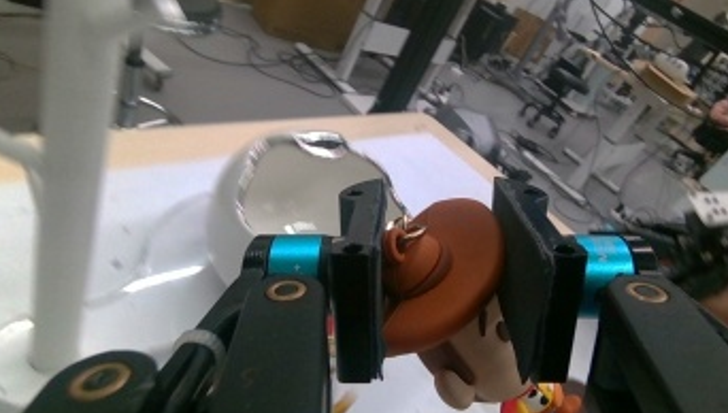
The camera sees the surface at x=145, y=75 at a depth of 5.6 feet.
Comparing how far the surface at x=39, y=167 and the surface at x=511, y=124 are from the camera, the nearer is the surface at x=39, y=167.
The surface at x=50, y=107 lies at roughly 0.5 feet from the camera.
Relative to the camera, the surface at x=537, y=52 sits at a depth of 13.2 feet.
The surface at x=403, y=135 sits 2.2 feet from the camera.
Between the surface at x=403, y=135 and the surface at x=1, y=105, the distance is 3.9 feet.
